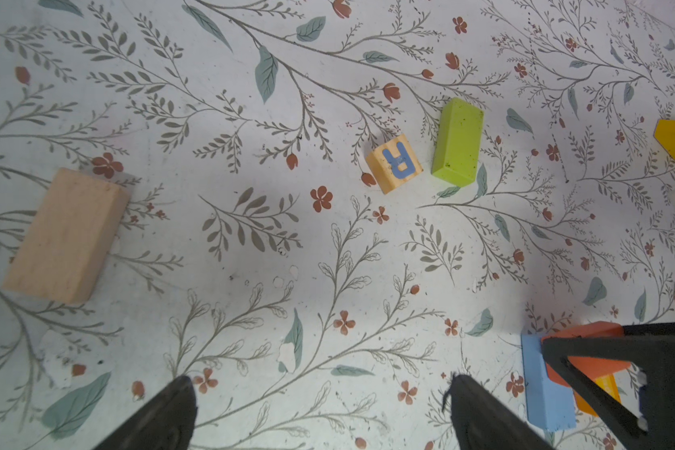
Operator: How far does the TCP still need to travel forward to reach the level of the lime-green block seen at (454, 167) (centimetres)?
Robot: That'd be 14.4 centimetres.
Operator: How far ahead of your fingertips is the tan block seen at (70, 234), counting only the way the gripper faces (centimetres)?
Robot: 6.1 centimetres forward.
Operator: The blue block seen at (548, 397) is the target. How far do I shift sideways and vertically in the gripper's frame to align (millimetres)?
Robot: It's 163 millimetres to the right and 97 millimetres down in the gripper's frame.
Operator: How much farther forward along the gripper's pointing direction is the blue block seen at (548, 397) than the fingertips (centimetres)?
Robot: 6.3 centimetres in the pointing direction.
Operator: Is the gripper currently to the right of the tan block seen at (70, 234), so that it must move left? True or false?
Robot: True.
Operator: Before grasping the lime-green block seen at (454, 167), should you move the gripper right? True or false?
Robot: True.
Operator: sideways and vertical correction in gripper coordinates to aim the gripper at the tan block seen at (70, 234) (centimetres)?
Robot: In the gripper's own frame, pointing the fingers straight at the tan block seen at (70, 234) calls for a shift of 12.5 centimetres to the left and 2.8 centimetres up.
